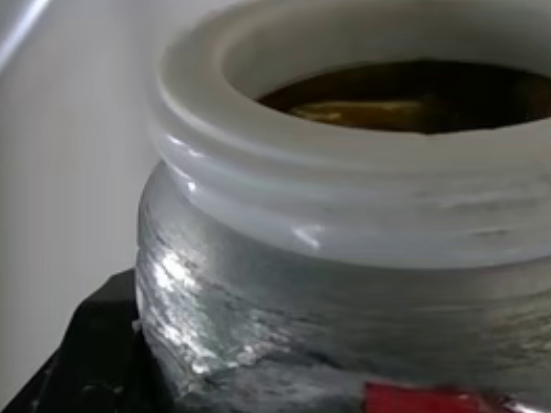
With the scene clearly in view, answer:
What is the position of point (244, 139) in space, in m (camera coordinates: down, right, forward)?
(-0.005, -0.002, 0.057)

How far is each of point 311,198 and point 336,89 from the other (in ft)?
0.069

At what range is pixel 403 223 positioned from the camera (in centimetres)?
5.4

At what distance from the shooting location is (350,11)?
71mm

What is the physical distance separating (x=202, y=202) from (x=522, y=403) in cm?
2.7

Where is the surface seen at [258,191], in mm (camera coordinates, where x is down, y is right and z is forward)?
(-1, -1, 57)

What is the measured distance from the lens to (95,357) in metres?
0.071

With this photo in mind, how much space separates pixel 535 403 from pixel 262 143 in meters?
0.027

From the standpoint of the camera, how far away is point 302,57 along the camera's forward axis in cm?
7.2

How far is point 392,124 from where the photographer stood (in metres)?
0.072

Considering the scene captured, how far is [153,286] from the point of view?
0.066 metres

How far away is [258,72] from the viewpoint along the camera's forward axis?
70mm

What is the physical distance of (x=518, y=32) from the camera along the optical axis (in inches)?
2.71

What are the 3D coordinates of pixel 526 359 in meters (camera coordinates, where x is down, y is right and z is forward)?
(0.011, 0.018, 0.057)

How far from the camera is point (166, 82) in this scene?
63 mm
